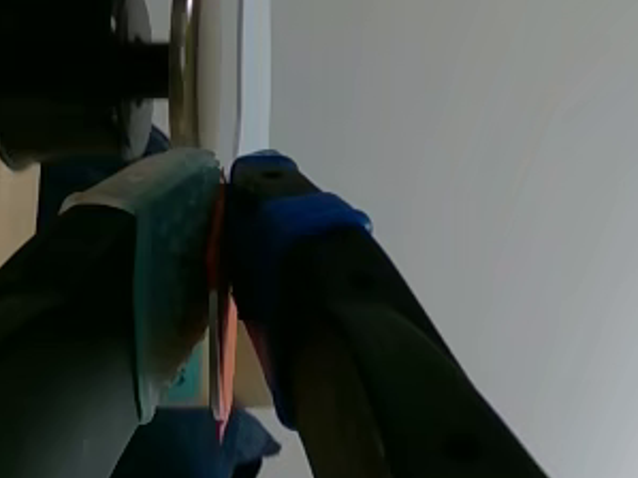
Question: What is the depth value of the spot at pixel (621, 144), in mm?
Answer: 962 mm

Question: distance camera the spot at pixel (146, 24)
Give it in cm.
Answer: 16 cm

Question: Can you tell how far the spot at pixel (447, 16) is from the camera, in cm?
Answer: 87 cm

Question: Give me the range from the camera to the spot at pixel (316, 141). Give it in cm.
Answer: 95 cm

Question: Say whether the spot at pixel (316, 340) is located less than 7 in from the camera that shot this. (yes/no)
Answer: yes

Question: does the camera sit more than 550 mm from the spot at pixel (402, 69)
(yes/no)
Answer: yes

